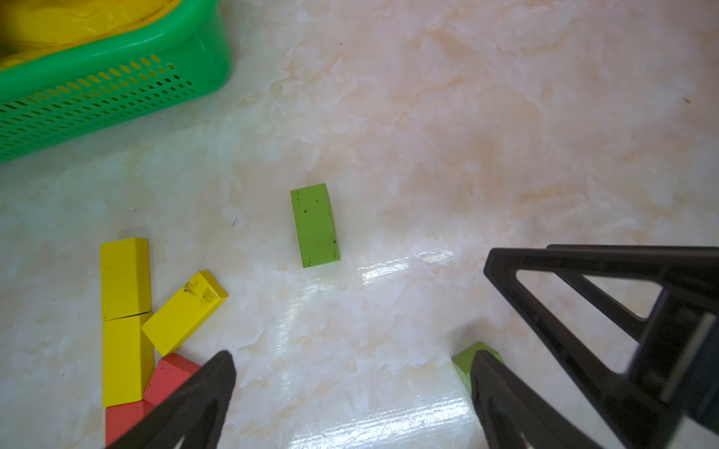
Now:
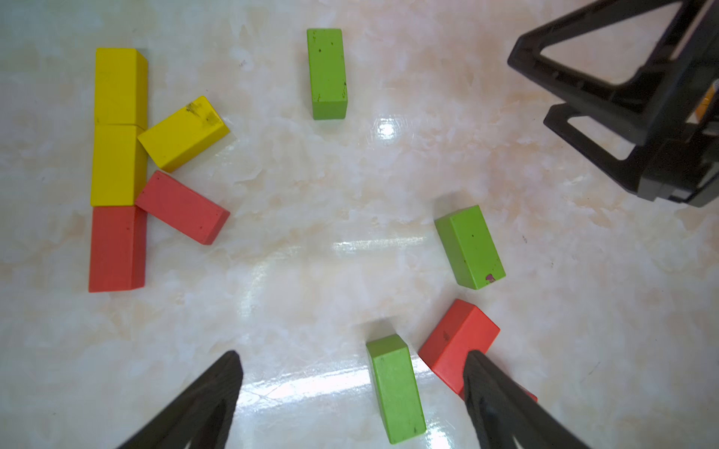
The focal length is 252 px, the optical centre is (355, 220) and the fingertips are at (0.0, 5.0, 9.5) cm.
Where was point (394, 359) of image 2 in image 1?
out of view
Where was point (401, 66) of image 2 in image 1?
[393, 190]
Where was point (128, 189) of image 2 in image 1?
[136, 384]
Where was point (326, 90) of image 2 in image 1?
[316, 253]
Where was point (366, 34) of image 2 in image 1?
[353, 164]
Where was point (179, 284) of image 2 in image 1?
out of view
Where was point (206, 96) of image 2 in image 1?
[202, 269]
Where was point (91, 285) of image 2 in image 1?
out of view
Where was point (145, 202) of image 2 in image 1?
[152, 395]
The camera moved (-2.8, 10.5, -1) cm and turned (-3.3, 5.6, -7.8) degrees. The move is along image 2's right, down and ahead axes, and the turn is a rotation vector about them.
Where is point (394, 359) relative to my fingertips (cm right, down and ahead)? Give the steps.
In image 1: out of view, so can't triangulate
Estimated depth ≈ 19.0 cm
Right of the camera ≈ 2.9 cm
Down from the camera ≈ 9.9 cm
Offset = (right, down, depth) - fingertips = (2.9, 9.9, 19.0) - (0.0, 5.0, 9.5) = (2.9, 4.9, 9.5) cm
Is that point where the fingertips would close? no
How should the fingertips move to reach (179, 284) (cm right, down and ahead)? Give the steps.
In image 1: out of view, so can't triangulate
Estimated depth ≈ 20.5 cm
Right of the camera ≈ -14.3 cm
Down from the camera ≈ 5.0 cm
Offset = (right, down, depth) - fingertips = (-14.3, 5.0, 20.5) - (0.0, 5.0, 9.5) = (-14.3, 0.0, 11.0) cm
Is that point where the fingertips would close? no
